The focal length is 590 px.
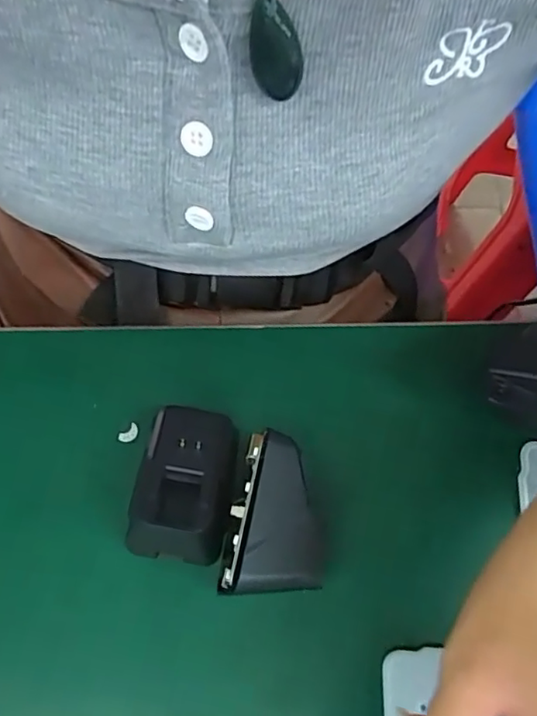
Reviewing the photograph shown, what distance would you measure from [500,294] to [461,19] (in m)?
0.653

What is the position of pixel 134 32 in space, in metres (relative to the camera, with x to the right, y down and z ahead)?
(-0.043, -0.102, 0.198)

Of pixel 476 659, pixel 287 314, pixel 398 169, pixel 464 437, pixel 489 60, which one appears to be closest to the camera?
pixel 476 659

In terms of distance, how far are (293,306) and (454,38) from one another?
157mm

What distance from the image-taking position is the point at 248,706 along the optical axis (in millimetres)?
245

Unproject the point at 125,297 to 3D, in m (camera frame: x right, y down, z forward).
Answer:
(-0.076, -0.031, 0.316)

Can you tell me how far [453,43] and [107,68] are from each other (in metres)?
0.115

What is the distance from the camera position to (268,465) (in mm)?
238

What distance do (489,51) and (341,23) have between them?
0.055 m

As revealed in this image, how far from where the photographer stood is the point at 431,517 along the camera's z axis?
0.279 m

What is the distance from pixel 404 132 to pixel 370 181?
2.1 cm

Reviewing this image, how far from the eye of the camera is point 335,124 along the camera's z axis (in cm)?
22.0

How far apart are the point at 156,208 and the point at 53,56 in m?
0.060

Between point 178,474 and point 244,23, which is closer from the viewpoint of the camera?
point 244,23

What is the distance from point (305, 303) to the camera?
33.8 centimetres

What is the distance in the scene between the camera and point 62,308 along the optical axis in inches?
13.59

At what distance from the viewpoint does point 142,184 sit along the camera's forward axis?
9.04 inches

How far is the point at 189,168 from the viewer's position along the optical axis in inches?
8.77

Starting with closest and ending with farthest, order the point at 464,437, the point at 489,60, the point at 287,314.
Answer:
the point at 489,60 < the point at 464,437 < the point at 287,314

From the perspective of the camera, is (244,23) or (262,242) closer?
(244,23)

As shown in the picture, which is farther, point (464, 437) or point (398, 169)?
point (464, 437)

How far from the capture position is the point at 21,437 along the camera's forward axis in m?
0.294

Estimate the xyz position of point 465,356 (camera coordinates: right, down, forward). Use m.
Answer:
(0.096, 0.000, 0.295)
